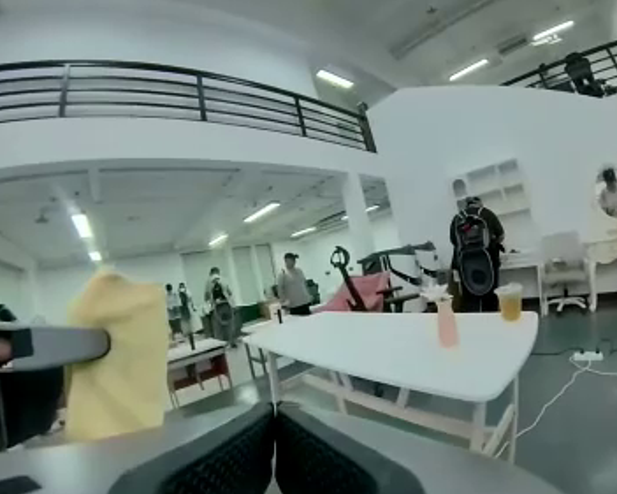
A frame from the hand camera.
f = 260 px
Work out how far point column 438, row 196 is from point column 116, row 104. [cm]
approx. 416.1 cm

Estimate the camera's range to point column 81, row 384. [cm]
approx. 15.0 cm

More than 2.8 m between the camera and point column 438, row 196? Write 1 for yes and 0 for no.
1

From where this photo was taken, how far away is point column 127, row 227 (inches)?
approx. 164.5 in

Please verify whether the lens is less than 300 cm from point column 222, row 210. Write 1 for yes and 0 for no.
0

